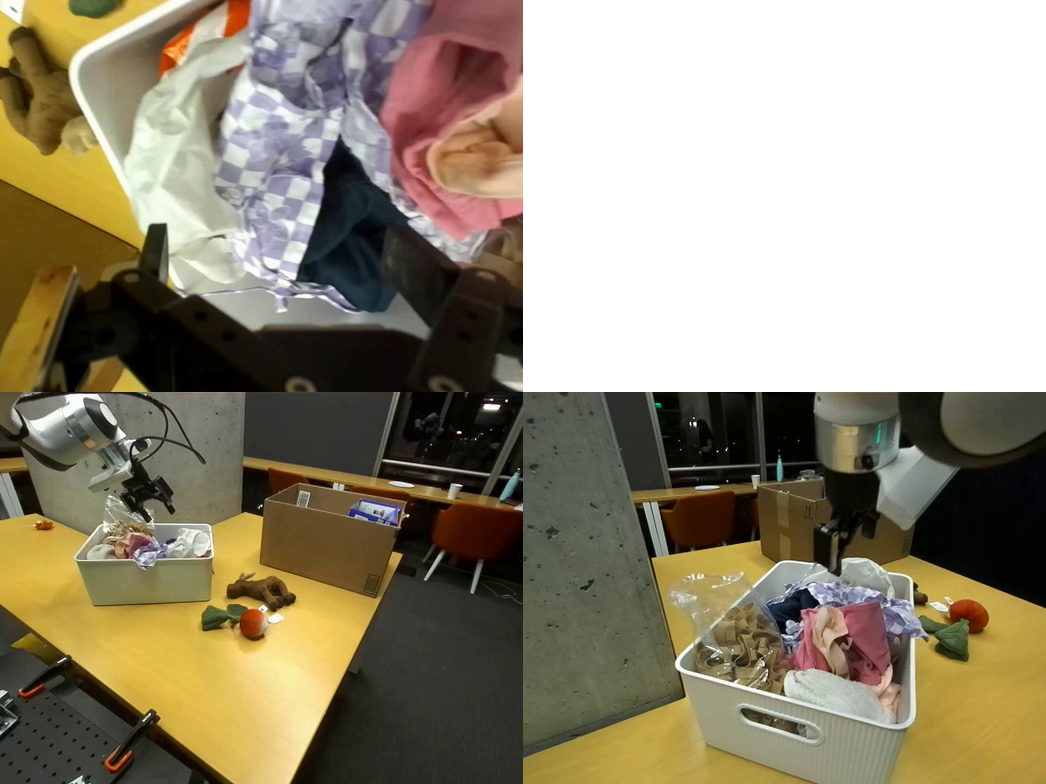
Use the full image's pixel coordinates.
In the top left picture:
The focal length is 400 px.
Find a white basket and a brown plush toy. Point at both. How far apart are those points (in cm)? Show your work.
White basket: at (111, 81), depth ≈ 29.4 cm
Brown plush toy: at (47, 105), depth ≈ 43.5 cm
Difference in the image plane ≈ 10.5 cm
Depth difference = 43.5 − 29.4 = 14.1 cm
Straight-line distance = √(difference in the image plane² + depth difference²) = √(10.5² + 14.1²) = 17.6 cm
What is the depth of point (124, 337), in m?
0.108
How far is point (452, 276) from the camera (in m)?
0.118
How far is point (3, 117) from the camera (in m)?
0.575
